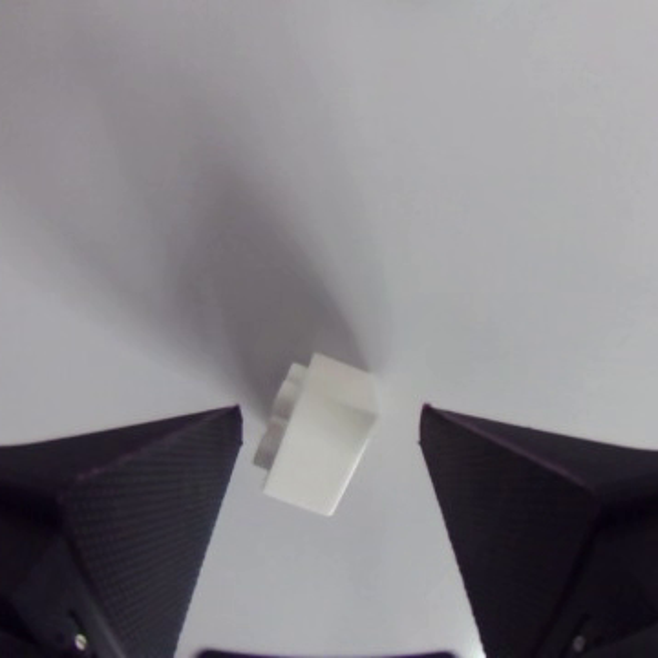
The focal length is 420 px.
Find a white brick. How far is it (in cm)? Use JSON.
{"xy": [320, 439], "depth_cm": 9.4}
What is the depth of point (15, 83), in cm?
11.2
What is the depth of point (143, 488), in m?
0.06
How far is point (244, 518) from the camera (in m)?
0.13
